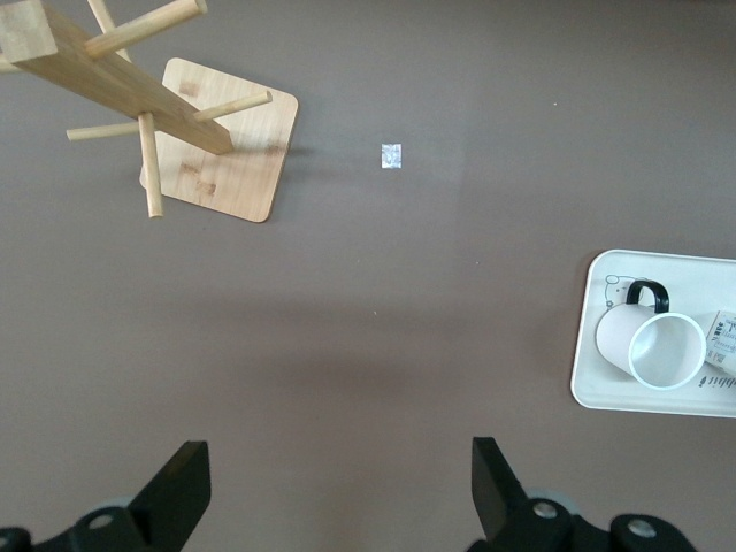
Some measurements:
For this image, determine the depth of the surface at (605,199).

About 57.7 cm.

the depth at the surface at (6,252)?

Roughly 55.2 cm.

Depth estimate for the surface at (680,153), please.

Maybe 57.3 cm.

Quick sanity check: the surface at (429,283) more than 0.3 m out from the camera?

Yes.

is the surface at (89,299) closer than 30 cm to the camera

No.

